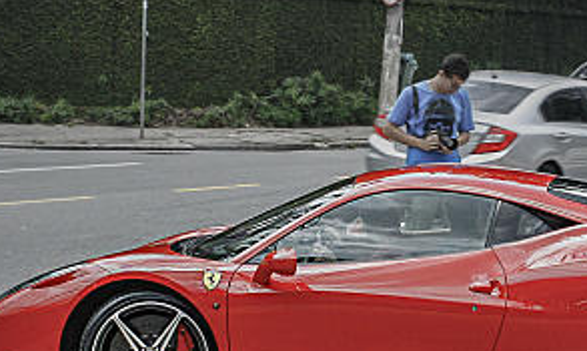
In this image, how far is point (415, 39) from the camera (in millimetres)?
32637

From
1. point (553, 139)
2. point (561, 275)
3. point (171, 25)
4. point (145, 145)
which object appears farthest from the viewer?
point (171, 25)

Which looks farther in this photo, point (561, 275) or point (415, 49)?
point (415, 49)

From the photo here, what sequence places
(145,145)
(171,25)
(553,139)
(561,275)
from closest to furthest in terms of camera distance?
(561,275) → (553,139) → (145,145) → (171,25)

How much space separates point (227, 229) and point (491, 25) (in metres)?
29.1

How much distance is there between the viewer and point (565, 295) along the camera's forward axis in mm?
5622

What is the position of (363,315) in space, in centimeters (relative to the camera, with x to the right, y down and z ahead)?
(30, 60, 580)

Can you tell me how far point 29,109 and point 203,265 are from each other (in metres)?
21.4

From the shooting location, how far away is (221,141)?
2501 cm

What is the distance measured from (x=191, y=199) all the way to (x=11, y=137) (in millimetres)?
10220

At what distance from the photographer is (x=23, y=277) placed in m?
9.99

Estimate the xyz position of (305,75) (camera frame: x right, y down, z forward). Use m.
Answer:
(0.27, -2.24, 30.12)

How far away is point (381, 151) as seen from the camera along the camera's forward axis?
13.4 m

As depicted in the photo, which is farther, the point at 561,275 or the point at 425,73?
the point at 425,73

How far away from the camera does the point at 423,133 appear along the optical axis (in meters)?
9.92

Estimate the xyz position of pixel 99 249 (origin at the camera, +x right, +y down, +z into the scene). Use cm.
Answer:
(-162, 62, 1131)

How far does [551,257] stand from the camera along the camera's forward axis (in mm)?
5735

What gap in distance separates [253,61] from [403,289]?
2344 cm

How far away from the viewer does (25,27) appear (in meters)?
27.4

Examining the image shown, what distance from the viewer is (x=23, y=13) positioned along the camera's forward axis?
27432 mm

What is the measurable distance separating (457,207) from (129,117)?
70.9 ft

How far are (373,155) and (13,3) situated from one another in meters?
15.8
